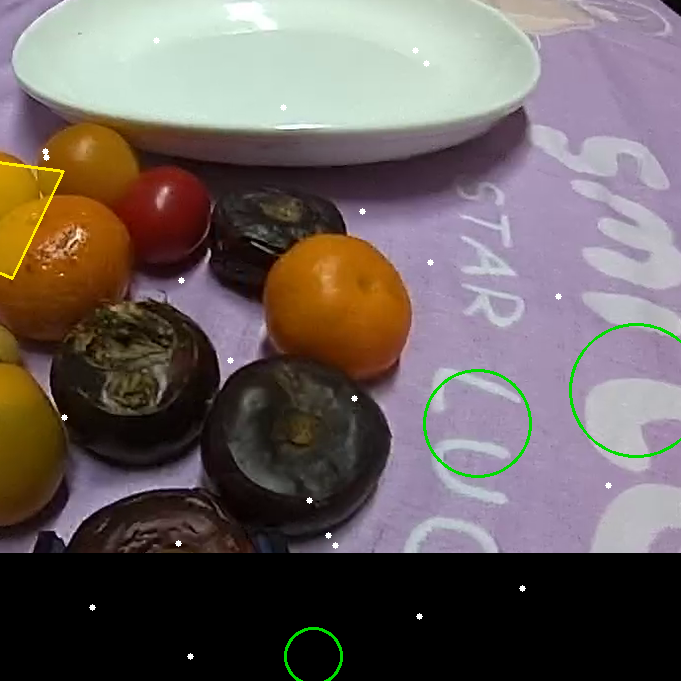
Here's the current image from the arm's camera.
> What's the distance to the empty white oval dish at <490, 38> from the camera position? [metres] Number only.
0.311
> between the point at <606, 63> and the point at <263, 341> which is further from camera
point at <606, 63>
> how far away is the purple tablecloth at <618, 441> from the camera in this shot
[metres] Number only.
0.154
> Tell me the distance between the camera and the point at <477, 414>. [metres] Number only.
0.157
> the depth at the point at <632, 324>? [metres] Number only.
0.189
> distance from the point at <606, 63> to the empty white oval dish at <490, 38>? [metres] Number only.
0.123
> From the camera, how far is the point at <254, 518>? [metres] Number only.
0.116
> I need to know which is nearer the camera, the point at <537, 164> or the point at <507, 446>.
point at <507, 446>
